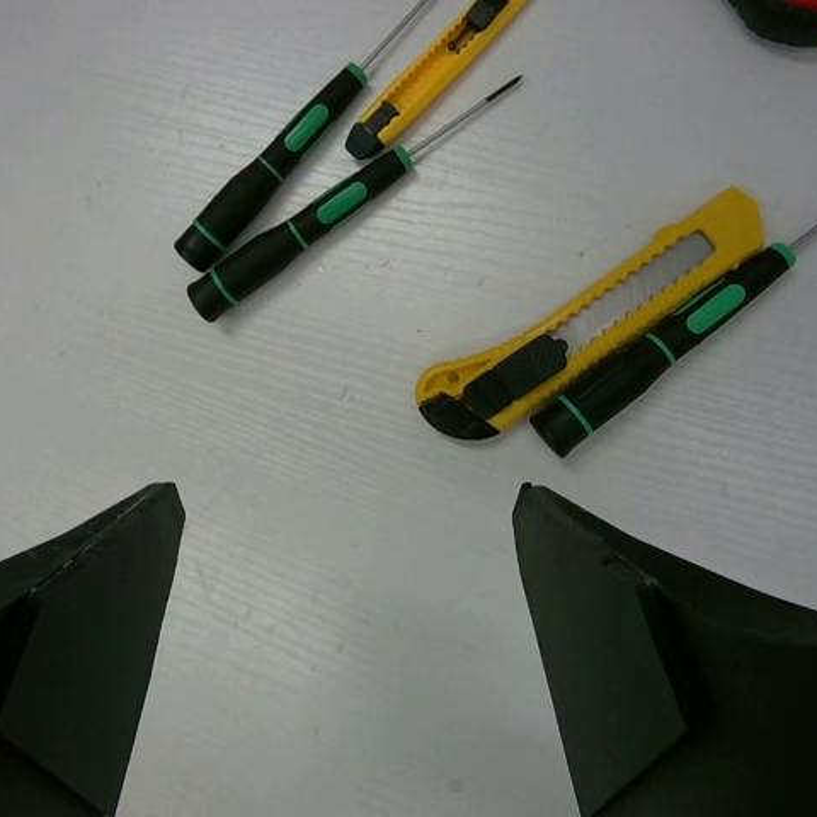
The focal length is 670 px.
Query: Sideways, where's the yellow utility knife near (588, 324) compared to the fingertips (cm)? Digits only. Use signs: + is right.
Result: 8
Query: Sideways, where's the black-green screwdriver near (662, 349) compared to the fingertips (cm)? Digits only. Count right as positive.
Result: 10
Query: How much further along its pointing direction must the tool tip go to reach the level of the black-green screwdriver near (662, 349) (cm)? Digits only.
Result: 7
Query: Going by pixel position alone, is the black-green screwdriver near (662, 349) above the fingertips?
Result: yes
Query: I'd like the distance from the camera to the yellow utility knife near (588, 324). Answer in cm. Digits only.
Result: 23
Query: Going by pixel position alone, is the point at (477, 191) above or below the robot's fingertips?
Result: above
